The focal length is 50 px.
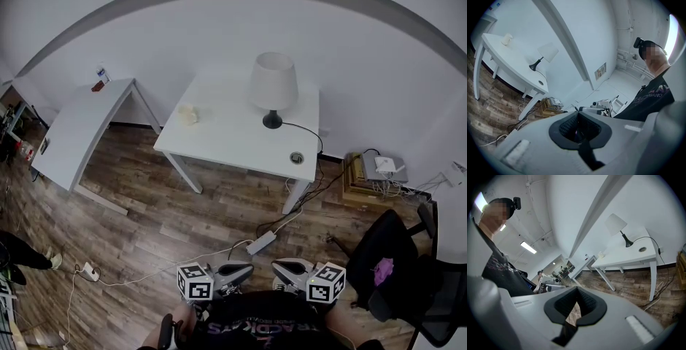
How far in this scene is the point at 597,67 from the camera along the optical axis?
52.52 inches

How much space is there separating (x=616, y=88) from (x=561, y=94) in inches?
77.00

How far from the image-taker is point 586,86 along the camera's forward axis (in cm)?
168.7

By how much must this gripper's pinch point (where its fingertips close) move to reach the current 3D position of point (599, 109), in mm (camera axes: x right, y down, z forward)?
(72, 30, 55)

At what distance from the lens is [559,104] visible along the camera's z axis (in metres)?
1.241

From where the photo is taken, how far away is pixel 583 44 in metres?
0.774

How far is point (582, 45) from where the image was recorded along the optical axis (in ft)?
2.560

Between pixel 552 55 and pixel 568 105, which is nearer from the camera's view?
pixel 552 55

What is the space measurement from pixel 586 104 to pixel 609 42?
2.103 metres

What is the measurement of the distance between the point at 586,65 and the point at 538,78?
0.957 metres

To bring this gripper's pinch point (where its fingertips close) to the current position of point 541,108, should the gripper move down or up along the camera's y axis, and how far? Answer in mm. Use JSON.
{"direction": "down", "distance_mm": 451}

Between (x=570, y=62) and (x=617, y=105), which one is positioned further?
(x=617, y=105)

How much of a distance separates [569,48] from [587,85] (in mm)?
1178

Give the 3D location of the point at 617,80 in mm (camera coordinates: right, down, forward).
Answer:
(1689, -223, 1835)

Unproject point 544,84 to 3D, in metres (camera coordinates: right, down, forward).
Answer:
(-0.344, -0.017, 0.501)

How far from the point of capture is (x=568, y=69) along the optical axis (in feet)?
3.537

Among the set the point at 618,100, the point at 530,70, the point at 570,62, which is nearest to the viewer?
the point at 530,70

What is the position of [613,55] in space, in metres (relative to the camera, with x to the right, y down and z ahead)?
(1.280, -1.070, 1.426)

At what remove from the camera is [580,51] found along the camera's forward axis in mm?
828

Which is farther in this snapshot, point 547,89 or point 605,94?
point 605,94

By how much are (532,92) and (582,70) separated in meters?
1.258

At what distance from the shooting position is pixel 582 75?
1387mm

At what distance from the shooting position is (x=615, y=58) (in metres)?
1.606

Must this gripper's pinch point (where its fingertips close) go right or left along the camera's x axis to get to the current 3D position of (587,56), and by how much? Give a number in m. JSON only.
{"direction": "right", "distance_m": 0.205}

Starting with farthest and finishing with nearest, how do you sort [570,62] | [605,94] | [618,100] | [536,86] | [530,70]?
1. [605,94]
2. [618,100]
3. [570,62]
4. [530,70]
5. [536,86]

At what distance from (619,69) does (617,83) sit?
741 millimetres

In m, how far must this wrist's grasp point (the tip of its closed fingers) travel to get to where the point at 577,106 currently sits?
1.935
